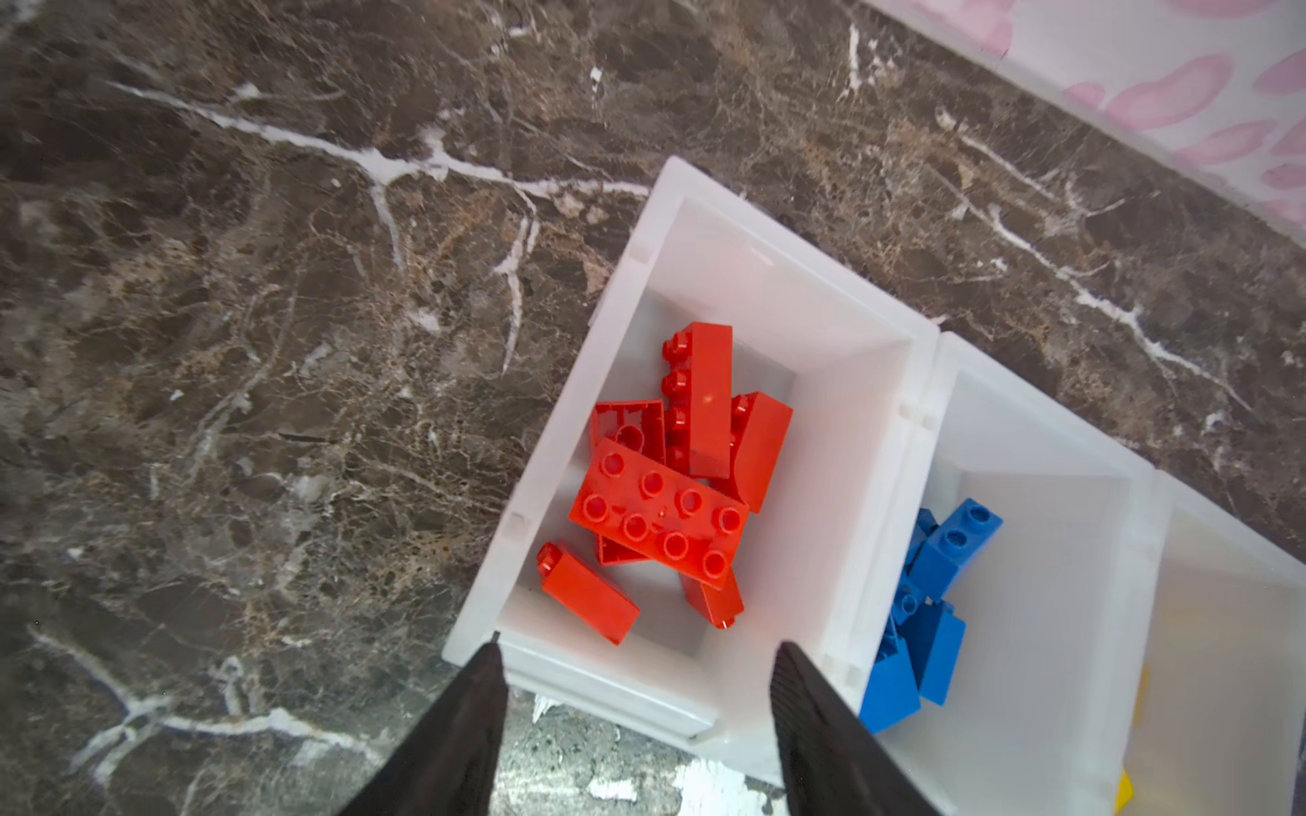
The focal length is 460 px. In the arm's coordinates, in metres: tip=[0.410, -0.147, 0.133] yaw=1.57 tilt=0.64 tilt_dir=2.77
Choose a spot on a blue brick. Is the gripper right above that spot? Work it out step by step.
Blue brick: pixel (963, 534)
Going straight down, the gripper lands at: (573, 576)
Gap right in the image ≈ 0.165 m
Gap up in the image ≈ 0.011 m
Image right, in the arm's axes = (cos(yaw), sin(yaw)) = (cos(1.57), sin(1.57)) = (0.001, 1.000)
Image up, in the arm's axes = (-sin(yaw), cos(yaw)) = (-1.000, 0.001)
Move = gap right × image right + gap up × image up = 0.165 × (0.001, 1.000) + 0.011 × (-1.000, 0.001) = (-0.011, 0.165) m
Target = tip + move = (0.410, -0.147) + (-0.011, 0.165) = (0.399, 0.018) m
Distance to move = √((-0.011)² + 0.165²) = 0.165 m
Lined up (within 0.02 m)? 0.165 ≥ 0.02, so no
